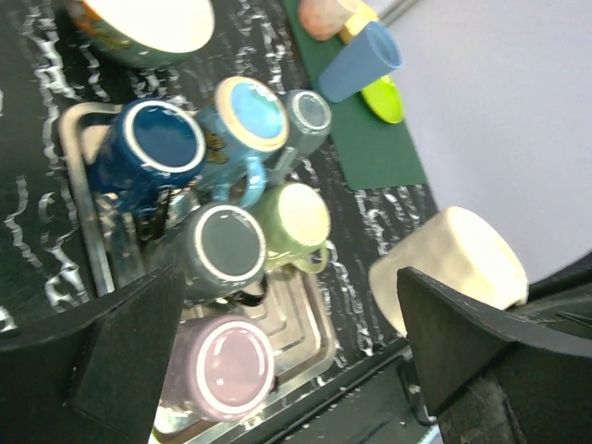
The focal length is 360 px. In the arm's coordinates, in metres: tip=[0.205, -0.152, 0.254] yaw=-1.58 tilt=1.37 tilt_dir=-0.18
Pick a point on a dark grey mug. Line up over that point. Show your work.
Dark grey mug: at (216, 245)
Spot straight below the gripper: (115, 336)
Offset right in the image: about 0.043 m
Offset up in the image: about 0.071 m
Image right, in the arm's axes = (cos(yaw), sin(yaw)) = (cos(-1.58), sin(-1.58)) = (-0.009, -1.000)
Image up, in the arm's axes = (-sin(yaw), cos(yaw)) = (1.000, -0.009)
Move = offset right * image right + offset up * image up = 0.043 * (-0.009, -1.000) + 0.071 * (1.000, -0.009) = (0.071, -0.044) m
Goal = tip + move = (0.205, -0.152) + (0.071, -0.044) = (0.276, -0.196) m
Distance to move = sqrt(0.071^2 + (-0.044)^2) = 0.084 m
Already lined up (within 0.02 m)? 0.084 >= 0.02, so no
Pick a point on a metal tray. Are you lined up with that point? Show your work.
Metal tray: at (292, 316)
Spot straight below the gripper: (115, 336)
Offset right in the image: about 0.201 m
Offset up in the image: about 0.045 m
Image right, in the arm's axes = (cos(yaw), sin(yaw)) = (cos(-1.58), sin(-1.58)) = (-0.009, -1.000)
Image up, in the arm's axes = (-sin(yaw), cos(yaw)) = (1.000, -0.009)
Move = offset right * image right + offset up * image up = 0.201 * (-0.009, -1.000) + 0.045 * (1.000, -0.009) = (0.043, -0.201) m
Goal = tip + move = (0.205, -0.152) + (0.043, -0.201) = (0.248, -0.353) m
Distance to move = sqrt(0.043^2 + (-0.201)^2) = 0.206 m
Lined up (within 0.02 m)? 0.206 >= 0.02, so no
